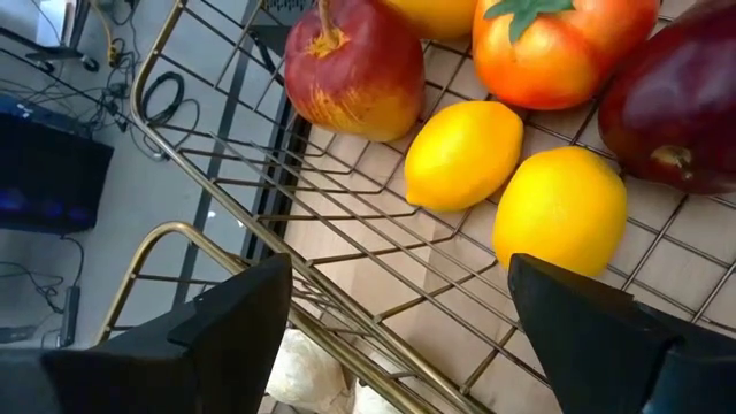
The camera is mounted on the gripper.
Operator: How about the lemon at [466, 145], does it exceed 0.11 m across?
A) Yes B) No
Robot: B
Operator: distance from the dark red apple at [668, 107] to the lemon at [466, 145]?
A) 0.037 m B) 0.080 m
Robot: B
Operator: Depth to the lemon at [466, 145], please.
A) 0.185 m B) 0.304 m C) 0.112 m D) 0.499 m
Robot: A
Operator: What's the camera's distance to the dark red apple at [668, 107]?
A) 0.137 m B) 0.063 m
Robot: A
